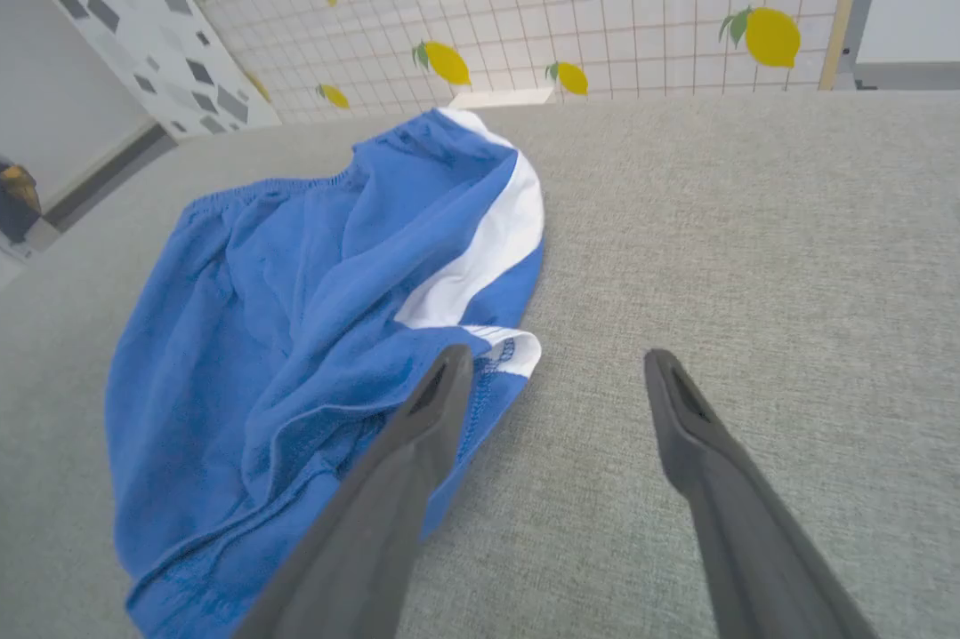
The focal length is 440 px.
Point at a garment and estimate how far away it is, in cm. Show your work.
Position in the image: (346, 272)
Endpoints: (109, 456), (528, 297)
Size in pixels = sqrt((528 - 109)^2 + (456 - 297)^2) = 448 px
Real size ≈ 20.1 cm
Distance = focal length * real size / size in pixels = 440 * 20.1 / 448 = 19.7 cm
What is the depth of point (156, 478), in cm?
17.4
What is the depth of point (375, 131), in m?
0.383
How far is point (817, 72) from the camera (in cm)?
67.3
